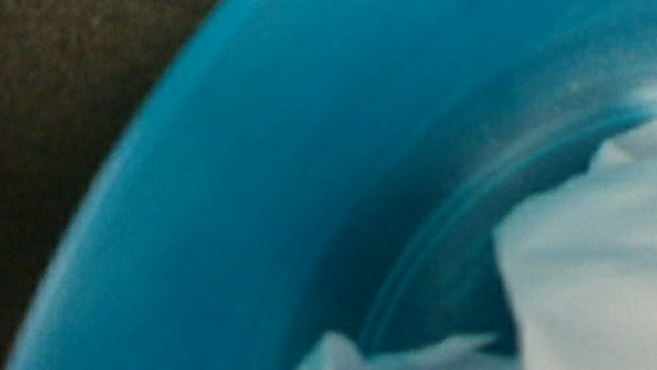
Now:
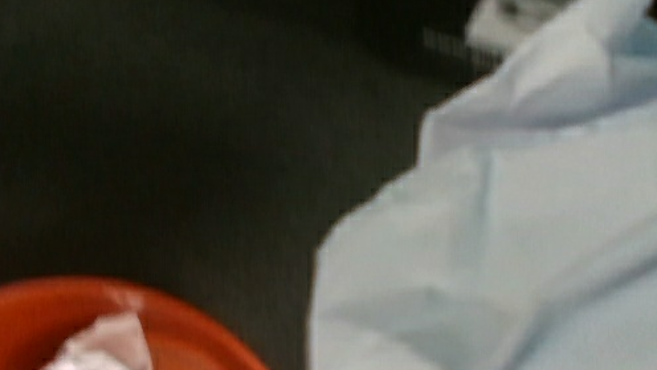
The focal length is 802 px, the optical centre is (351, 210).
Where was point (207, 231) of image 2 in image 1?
out of view
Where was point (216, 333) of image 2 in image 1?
out of view
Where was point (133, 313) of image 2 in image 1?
out of view
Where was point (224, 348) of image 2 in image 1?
out of view
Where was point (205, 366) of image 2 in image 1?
out of view
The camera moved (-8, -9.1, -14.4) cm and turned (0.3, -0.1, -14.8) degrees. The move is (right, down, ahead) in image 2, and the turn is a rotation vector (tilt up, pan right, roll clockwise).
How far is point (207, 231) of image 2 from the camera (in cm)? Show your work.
Match in image 1: out of view, so can't triangulate
Depth by eye ≈ 23.5 cm
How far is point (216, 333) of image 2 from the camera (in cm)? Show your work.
Match in image 1: out of view, so can't triangulate
Depth by eye ≈ 18.9 cm
